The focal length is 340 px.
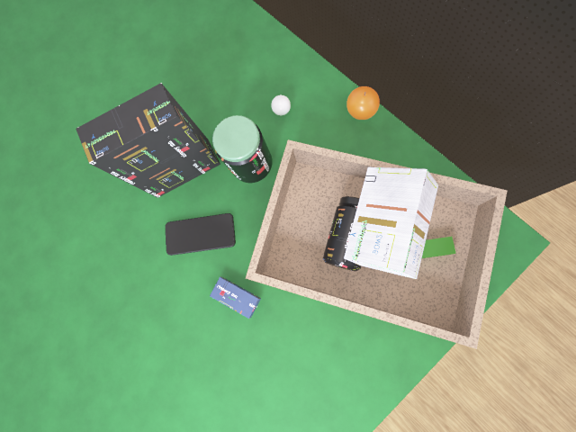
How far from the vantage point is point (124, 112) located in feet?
1.673

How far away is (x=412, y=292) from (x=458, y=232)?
0.458 ft

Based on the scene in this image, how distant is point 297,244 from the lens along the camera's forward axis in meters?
0.650

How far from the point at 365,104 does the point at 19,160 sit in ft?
2.525

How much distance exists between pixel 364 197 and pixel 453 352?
972mm

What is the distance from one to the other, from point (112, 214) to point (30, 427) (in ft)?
1.409

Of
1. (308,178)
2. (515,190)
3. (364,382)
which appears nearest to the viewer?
(364,382)

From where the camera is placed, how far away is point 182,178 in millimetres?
679

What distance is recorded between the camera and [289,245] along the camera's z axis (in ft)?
2.138

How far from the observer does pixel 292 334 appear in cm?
62.2

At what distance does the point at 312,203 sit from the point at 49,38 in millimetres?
765

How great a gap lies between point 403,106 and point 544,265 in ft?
2.602

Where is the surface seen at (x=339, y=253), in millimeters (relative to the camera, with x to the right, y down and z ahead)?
(88, 63, 571)

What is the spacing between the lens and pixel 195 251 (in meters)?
0.666

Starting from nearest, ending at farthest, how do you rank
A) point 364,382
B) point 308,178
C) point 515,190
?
point 364,382
point 308,178
point 515,190

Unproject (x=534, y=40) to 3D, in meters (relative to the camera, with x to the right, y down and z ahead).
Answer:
(0.450, -0.320, 0.614)

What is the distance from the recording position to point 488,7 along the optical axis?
0.633m

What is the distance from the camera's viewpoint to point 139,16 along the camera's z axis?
2.625 feet

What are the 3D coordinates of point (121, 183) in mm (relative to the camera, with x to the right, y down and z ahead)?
(-356, -70, 721)

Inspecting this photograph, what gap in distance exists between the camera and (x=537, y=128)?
0.754m

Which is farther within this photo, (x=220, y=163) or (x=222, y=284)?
(x=220, y=163)

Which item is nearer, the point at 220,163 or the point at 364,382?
the point at 364,382

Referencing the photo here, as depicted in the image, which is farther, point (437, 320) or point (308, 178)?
point (308, 178)
